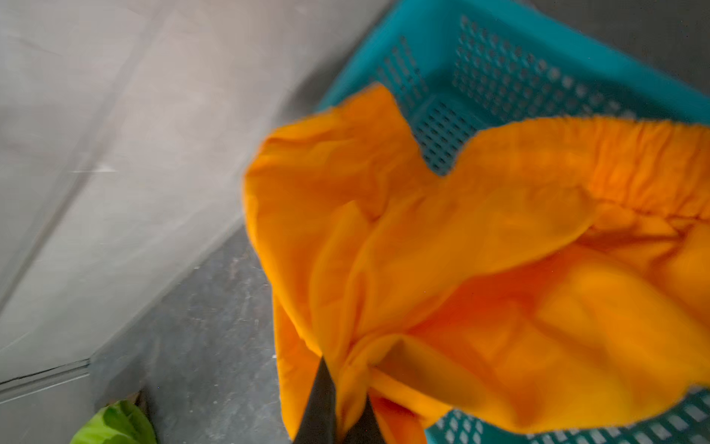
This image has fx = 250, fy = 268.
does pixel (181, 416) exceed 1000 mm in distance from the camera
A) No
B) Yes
A
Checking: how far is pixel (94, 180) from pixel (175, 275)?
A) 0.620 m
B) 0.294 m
B
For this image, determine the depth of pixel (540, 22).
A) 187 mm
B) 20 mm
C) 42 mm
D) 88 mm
A
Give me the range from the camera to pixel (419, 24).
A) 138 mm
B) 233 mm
B
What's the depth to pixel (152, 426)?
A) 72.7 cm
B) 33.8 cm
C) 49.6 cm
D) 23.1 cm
C
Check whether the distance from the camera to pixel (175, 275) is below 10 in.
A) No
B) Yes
A
